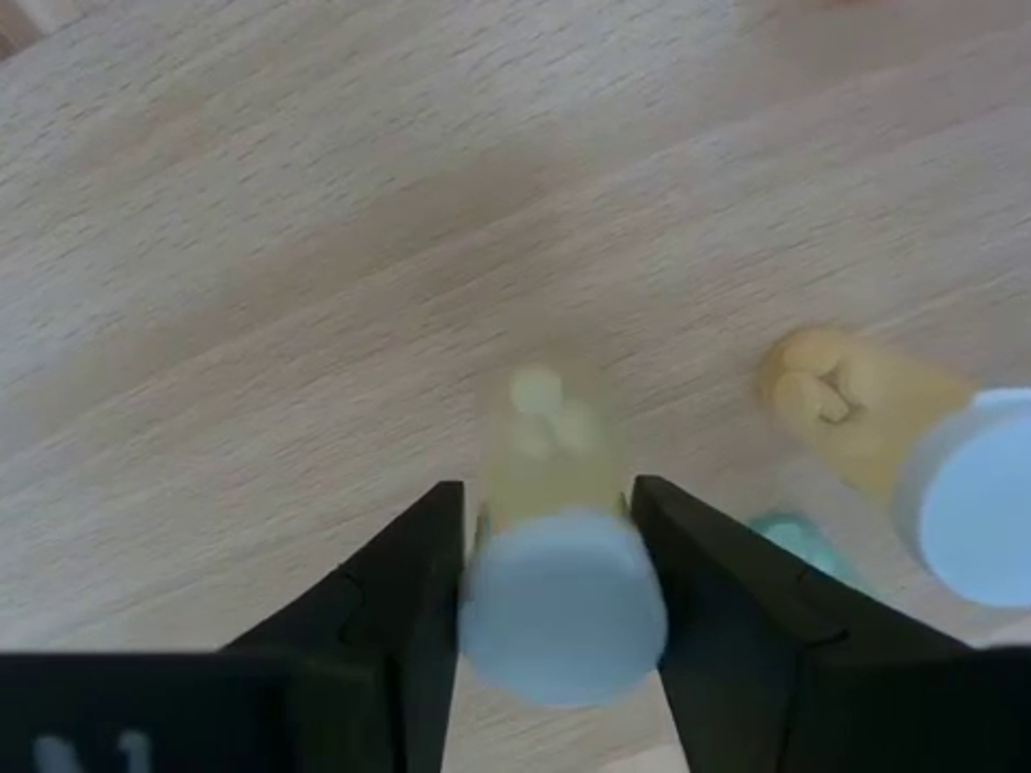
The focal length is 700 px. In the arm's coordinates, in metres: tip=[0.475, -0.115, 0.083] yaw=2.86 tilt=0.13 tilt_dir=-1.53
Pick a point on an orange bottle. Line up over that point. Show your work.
Orange bottle: at (1021, 494)
Spot straight below the gripper: (553, 505)
Offset right in the image ≈ 0.056 m
Offset up in the image ≈ 0.011 m
Image right, in the arm's axes = (cos(yaw), sin(yaw)) = (cos(2.86), sin(2.86)) = (-0.961, 0.278)
Image up, in the arm's axes = (-sin(yaw), cos(yaw)) = (-0.278, -0.961)
Move = offset right × image right + offset up × image up = 0.056 × (-0.961, 0.278) + 0.011 × (-0.278, -0.961) = (-0.057, 0.005) m
Goal = tip + move = (0.475, -0.115) + (-0.057, 0.005) = (0.418, -0.110) m
Distance to move = √((-0.057)² + 0.005²) = 0.057 m
Lined up before moving (within 0.02 m)? 0.057 ≥ 0.02, so no
